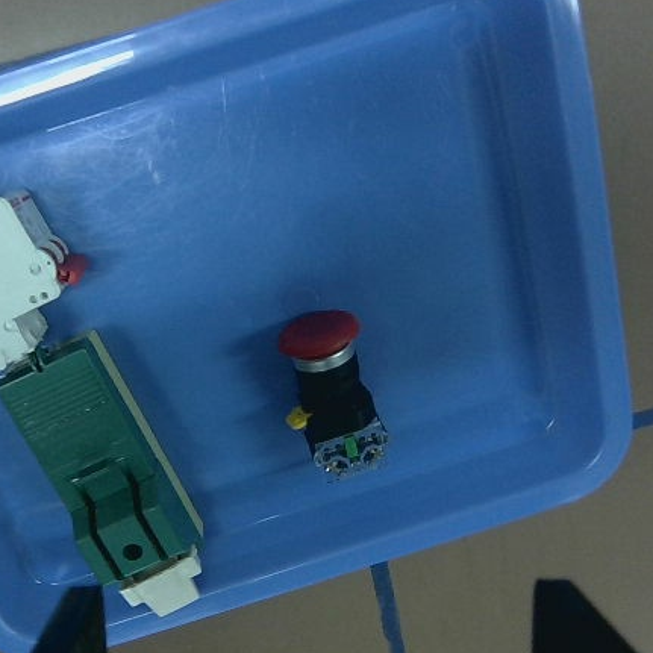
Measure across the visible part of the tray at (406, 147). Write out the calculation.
True span ≈ 26.2 cm
Opposite edges: (145, 29), (318, 580)
Span in pixels = √((318 - 145)² + (580 - 29)²) = 578 px
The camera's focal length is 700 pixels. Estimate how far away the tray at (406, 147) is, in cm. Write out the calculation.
Depth = focal length × true span / span in pixels = 700 × 26.2 / 578 = 31.7 cm
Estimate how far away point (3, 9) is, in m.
0.282
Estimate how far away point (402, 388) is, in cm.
35.4
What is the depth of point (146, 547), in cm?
31.3
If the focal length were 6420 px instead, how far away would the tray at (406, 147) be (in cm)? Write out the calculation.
Depth = focal length × true span / span in pixels = 6420 × 26.2 / 578 = 291.0 cm
